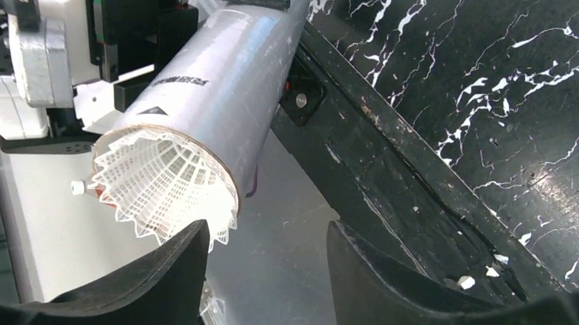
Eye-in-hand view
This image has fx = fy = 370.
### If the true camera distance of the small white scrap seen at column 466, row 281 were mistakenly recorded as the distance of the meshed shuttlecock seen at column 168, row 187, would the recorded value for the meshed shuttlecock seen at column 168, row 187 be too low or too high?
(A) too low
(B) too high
(B) too high

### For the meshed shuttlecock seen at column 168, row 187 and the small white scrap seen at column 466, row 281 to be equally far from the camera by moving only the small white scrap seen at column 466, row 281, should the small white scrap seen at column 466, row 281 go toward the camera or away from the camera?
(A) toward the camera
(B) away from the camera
(A) toward the camera

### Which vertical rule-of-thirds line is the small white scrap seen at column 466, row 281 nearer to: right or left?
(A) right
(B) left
(A) right

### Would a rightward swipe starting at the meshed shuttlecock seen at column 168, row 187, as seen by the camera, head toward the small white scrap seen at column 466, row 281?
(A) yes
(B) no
(A) yes

